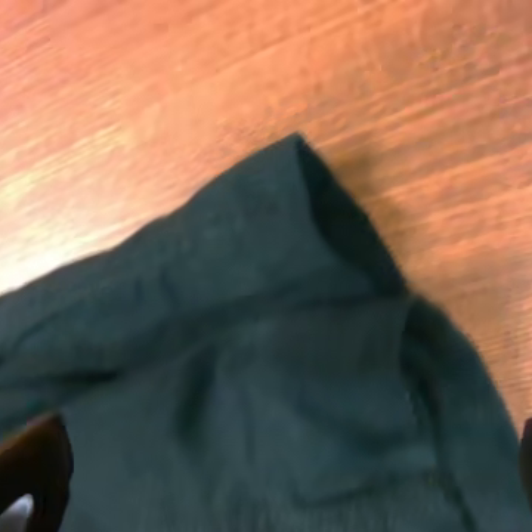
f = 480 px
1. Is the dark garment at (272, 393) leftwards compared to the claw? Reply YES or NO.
YES
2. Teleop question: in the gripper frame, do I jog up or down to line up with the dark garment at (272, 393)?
down
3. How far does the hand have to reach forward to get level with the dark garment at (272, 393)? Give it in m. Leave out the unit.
0.070
